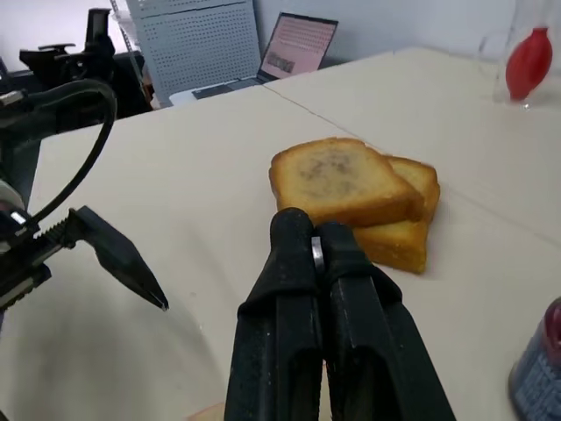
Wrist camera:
the spot at <128, 407> or the spot at <501, 85> farther away: spot at <501, 85>
the spot at <179, 216> or the spot at <191, 22> farther away: spot at <191, 22>
camera range to the spot at <383, 158> (cm): 31
the spot at <23, 249> distance to camera (cm): 18
the spot at <474, 235> range from camera (cm): 28
